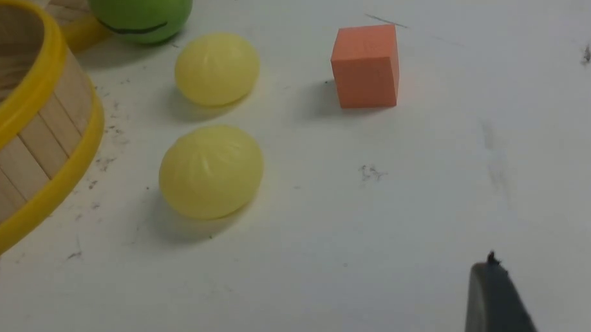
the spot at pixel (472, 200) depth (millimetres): 281
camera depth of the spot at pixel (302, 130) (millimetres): 348
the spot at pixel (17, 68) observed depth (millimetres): 417
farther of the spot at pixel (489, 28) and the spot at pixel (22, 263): spot at pixel (489, 28)
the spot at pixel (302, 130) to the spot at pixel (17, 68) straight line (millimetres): 214
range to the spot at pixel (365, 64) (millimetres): 328
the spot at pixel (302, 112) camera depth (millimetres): 361
